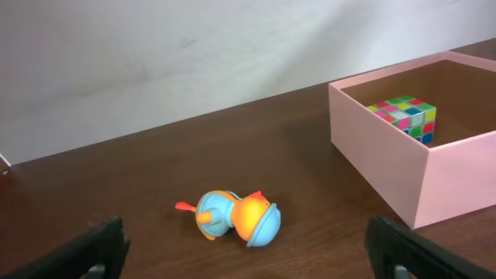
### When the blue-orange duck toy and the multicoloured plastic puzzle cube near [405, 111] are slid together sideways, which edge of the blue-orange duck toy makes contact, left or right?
right

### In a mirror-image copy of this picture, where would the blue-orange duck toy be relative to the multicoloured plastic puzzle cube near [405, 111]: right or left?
right

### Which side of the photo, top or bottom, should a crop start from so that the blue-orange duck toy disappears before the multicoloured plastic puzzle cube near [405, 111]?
bottom

